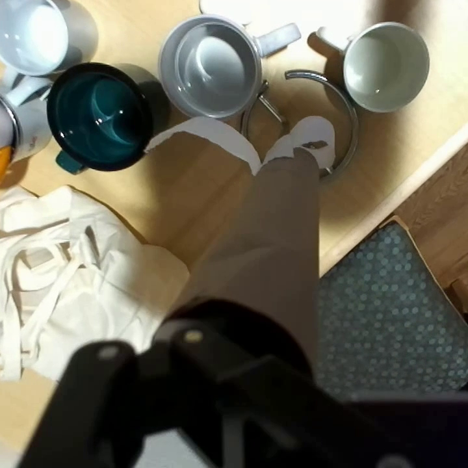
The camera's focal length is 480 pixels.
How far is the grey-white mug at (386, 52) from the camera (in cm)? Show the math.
Physical size ≈ 7.9 cm
Opposite edges: (343, 76), (420, 35)
Size in the image = √((420 - 343)² + (76 - 35)²) = 87 px
Distance = focal length · physical size / size in the image = 480 · 7.9 / 87 = 43.6 cm
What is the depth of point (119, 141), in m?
0.518
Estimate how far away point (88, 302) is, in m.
0.512
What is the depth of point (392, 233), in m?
0.906
